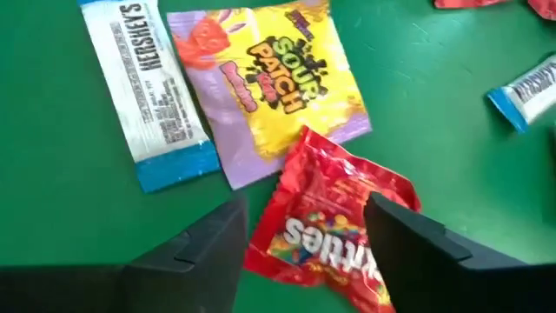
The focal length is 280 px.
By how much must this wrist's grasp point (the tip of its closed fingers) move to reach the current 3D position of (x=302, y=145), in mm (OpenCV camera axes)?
(-1, -24, 27)

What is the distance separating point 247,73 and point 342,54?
56 millimetres

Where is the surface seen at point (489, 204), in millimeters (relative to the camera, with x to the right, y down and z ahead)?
(126, 29, 172)

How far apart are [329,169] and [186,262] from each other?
3.73 inches

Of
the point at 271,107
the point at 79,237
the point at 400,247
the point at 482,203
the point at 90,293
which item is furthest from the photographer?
the point at 482,203

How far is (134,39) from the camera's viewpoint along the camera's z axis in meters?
0.119

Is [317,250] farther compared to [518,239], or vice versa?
[518,239]

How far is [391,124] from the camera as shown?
16.0 cm

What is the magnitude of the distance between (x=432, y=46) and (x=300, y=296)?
0.555 feet

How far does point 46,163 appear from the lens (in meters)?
0.107

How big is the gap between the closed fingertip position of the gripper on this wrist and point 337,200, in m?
0.035

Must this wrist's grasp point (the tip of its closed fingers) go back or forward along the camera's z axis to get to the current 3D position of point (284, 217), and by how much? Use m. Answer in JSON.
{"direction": "forward", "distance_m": 0.022}

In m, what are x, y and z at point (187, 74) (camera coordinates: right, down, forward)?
(-0.042, -0.036, 0.122)

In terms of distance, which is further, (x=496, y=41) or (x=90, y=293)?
(x=496, y=41)

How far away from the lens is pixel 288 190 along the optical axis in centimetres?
13.3

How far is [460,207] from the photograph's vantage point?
0.540 ft

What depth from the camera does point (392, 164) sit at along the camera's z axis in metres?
0.155

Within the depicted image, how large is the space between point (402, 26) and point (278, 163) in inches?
4.82

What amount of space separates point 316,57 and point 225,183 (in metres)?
0.078

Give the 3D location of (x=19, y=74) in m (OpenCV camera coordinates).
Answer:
(-0.103, -0.033, 0.109)

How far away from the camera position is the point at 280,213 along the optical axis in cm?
13.0

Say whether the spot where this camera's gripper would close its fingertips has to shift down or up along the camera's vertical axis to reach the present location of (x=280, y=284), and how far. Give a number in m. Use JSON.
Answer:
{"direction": "down", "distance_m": 0.038}

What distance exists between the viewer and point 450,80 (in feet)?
0.591

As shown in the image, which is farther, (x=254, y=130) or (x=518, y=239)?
(x=518, y=239)

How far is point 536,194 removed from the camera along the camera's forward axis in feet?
0.610

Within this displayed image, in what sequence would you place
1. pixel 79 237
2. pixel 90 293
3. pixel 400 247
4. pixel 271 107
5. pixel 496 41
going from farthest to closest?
pixel 496 41 > pixel 271 107 > pixel 79 237 > pixel 400 247 > pixel 90 293

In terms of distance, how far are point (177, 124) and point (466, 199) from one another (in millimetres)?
165
